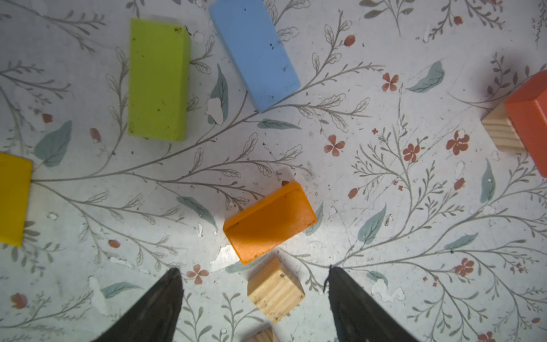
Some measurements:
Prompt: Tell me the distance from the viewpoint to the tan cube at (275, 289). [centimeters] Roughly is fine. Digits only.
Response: 13

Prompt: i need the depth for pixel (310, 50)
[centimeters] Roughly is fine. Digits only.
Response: 13

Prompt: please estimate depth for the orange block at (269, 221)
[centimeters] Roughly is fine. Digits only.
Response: 13

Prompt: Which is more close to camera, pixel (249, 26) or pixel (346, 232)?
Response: pixel (249, 26)

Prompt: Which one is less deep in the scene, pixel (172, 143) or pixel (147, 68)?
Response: pixel (147, 68)

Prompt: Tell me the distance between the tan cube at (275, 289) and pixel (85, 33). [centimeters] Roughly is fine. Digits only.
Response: 20

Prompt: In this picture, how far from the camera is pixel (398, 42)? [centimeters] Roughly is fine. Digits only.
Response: 13

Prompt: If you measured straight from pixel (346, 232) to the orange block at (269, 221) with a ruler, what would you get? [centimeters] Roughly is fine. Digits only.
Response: 6

